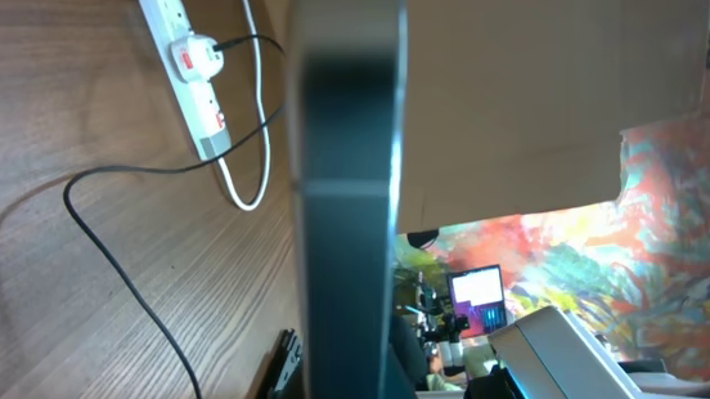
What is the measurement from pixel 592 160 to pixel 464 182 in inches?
10.74

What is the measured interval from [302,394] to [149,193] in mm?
437

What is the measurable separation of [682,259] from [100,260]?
3083mm

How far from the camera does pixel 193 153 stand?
1.752 feet

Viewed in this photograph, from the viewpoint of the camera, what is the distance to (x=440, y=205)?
97.3 centimetres

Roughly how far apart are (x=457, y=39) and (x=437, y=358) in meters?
1.805

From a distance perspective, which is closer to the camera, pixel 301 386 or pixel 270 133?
pixel 301 386

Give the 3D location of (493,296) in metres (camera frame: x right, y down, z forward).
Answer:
(0.867, 0.610, 2.602)

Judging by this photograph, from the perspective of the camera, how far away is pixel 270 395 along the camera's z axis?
0.546 metres

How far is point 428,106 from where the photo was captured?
891 millimetres

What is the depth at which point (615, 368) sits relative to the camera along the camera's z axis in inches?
4.38

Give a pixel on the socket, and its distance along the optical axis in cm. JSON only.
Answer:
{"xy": [205, 106], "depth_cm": 53.1}

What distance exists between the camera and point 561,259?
2.592 metres

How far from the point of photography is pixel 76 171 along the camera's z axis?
0.362 metres

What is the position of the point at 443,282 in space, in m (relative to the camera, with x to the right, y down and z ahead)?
(0.563, 0.532, 2.661)

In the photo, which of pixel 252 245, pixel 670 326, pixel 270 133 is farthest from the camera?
pixel 670 326

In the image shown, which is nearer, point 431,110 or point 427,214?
point 431,110

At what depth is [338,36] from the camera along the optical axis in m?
0.042
